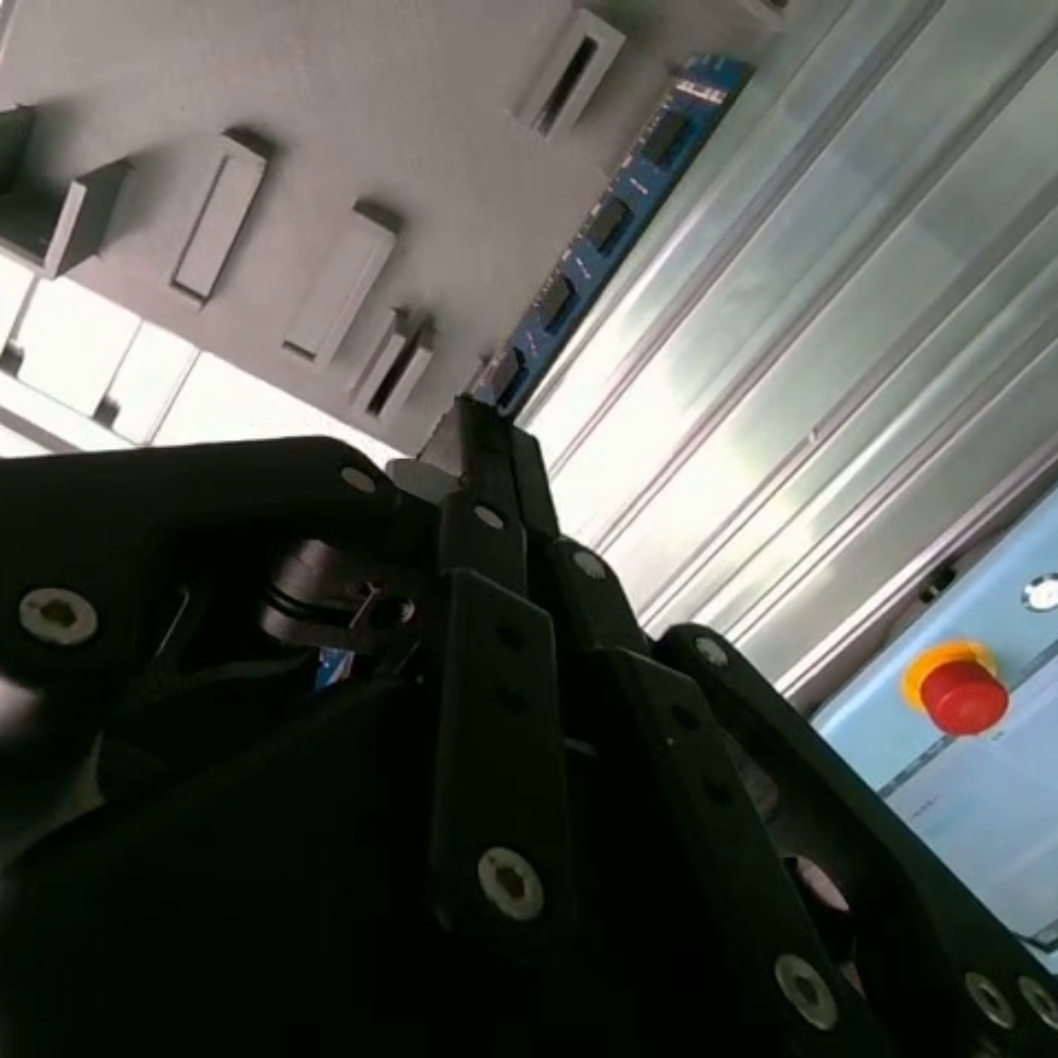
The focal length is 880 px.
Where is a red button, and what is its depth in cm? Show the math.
Pixel: (964, 695)
Edge pixels: (933, 649), (976, 736)
Span in pixels = √((976 − 933)² + (736 − 649)²) = 97 px
Physical span ≈ 3.6 cm
Distance from the camera = focal length × physical span ÷ span in pixels = 880 × 3.6 ÷ 97 = 32.7 cm
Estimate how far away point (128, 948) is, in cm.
5.5
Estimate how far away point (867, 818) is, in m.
0.101
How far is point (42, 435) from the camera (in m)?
0.350
